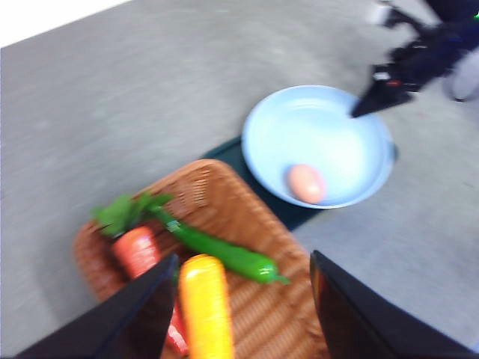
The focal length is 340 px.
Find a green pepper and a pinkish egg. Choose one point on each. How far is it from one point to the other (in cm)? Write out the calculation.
Green pepper: pixel (250, 265), depth ≈ 38.6 cm
Pinkish egg: pixel (304, 179), depth ≈ 45.3 cm
Difference in the image plane ≈ 12.1 cm
Depth difference = 45.3 − 38.6 = 6.7 cm
Straight-line distance = √(difference in the image plane² + depth difference²) = √(12.1² + 6.7²) = 13.8 cm
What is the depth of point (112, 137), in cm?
52.6
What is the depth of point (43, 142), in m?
0.51
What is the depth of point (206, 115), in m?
0.56
